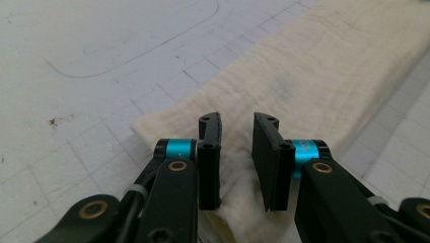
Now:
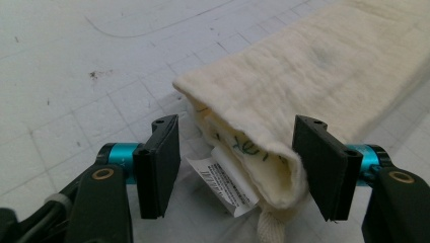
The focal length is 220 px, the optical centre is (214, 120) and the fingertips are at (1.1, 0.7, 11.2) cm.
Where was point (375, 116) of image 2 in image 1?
[344, 136]
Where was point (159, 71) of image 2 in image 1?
[123, 109]
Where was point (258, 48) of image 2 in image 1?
[219, 82]
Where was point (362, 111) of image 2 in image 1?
[331, 132]
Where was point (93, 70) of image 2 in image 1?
[53, 117]
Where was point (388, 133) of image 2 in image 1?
[367, 147]
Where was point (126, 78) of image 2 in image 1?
[88, 121]
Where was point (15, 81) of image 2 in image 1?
out of view
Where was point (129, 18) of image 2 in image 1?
[91, 56]
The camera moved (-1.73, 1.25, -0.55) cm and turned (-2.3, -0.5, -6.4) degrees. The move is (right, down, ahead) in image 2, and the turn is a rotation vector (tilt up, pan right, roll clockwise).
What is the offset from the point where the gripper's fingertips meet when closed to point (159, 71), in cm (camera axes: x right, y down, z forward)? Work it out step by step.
Match in image 1: (123, 109)
Lens distortion: small
Corrected for the turn = (123, 109) rotated by (2.3, 0.5, 6.4) degrees = (127, 90)
Shift in x = 127 - 159 = -32 px
Pixels from centre = 127 - 214 = -87 px
Depth = (focal length * move right - pixels from centre * move ahead) / shift = (220 * (-1.73) - (-87) * (-0.55)) / (-32) = (-380.6 - 47.85) / (-32) = -428.45 / (-32) = 13.4 cm
Right of the camera = (x - centre x) * depth / focal length = (159 - 214) * 13.4 / 220 = -3.4 cm
Down from the camera = (y - centre y) * depth / focal length = (71 - 120) * 13.4 / 220 = -3.0 cm
Offset = (right, down, depth) - fingertips = (-3.4, -3.0, 13.4) - (1.1, 0.7, 11.2) = (-4.5, -3.7, 2.2) cm
Between the fingers? no
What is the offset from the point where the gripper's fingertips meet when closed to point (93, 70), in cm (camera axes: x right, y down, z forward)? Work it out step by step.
Match in image 1: (53, 117)
Lens distortion: small
Corrected for the turn = (53, 117) rotated by (2.3, 0.5, 6.4) degrees = (57, 90)
Shift in x = 57 - 93 = -36 px
Pixels from centre = 57 - 214 = -157 px
Depth = (focal length * move right - pixels from centre * move ahead) / shift = (220 * (-1.73) - (-157) * (-0.55)) / (-36) = (-380.6 - 86.35) / (-36) = -466.95 / (-36) = 13.0 cm
Right of the camera = (x - centre x) * depth / focal length = (93 - 214) * 13.0 / 220 = -7.2 cm
Down from the camera = (y - centre y) * depth / focal length = (70 - 120) * 13.0 / 220 = -3.0 cm
Offset = (right, down, depth) - fingertips = (-7.2, -3.0, 13.0) - (1.1, 0.7, 11.2) = (-8.3, -3.7, 1.8) cm
Between the fingers? no
